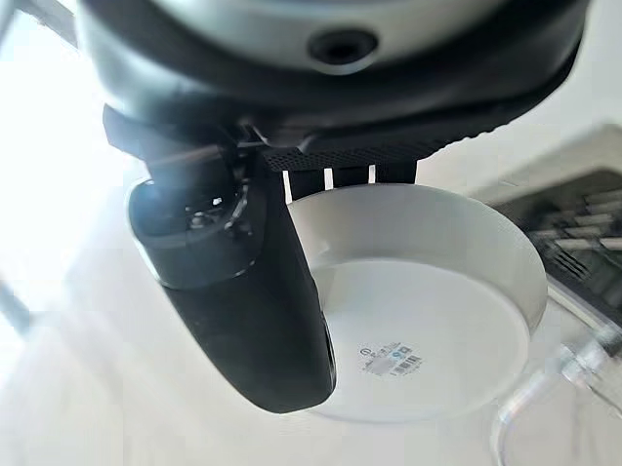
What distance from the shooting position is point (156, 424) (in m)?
0.649

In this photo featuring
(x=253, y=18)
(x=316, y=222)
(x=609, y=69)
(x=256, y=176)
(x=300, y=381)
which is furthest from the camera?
(x=609, y=69)

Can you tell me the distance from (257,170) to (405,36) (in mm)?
34

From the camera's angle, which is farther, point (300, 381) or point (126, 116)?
point (300, 381)

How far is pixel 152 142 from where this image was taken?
0.176 ft

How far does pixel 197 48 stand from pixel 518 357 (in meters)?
0.200

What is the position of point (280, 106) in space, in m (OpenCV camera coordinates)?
(-0.005, -0.020, 0.048)

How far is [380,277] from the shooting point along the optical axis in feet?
0.436

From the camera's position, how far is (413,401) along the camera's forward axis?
185 mm

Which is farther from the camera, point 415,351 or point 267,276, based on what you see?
point 415,351

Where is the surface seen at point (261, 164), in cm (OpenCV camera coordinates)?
(-1.0, -1.5, 6.3)

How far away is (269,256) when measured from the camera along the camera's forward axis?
0.207ft

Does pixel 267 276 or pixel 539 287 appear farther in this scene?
pixel 539 287

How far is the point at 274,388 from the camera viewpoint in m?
0.082

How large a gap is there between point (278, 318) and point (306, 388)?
0.030m

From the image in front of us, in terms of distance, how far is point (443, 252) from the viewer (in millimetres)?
133

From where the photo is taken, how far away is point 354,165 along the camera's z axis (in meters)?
0.103

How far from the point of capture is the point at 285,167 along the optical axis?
10.0 centimetres

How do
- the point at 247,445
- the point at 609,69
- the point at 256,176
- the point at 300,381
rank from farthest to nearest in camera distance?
the point at 247,445
the point at 609,69
the point at 300,381
the point at 256,176

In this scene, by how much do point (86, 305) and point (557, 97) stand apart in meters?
0.931

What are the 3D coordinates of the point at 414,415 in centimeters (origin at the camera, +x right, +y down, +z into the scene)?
(6.9, 12.2, 19.3)

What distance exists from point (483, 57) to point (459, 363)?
0.169m

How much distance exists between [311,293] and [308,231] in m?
0.062
